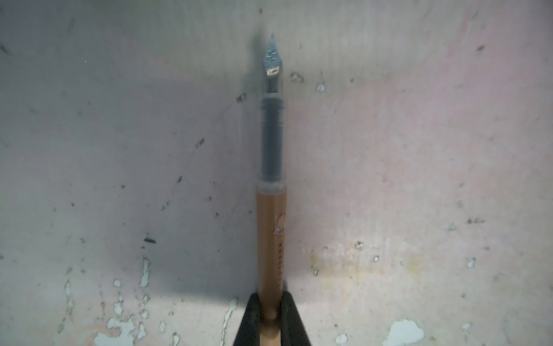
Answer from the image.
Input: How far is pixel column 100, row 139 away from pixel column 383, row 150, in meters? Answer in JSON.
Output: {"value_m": 0.107}
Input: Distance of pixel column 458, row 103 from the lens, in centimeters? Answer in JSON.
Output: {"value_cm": 6.8}
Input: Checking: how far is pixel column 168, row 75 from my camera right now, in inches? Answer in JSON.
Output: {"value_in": 2.6}
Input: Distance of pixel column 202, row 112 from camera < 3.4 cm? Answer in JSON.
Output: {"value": false}
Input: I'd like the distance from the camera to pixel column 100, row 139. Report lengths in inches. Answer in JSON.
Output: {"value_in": 2.9}
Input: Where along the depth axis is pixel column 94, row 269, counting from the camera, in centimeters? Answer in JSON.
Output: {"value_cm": 9.0}
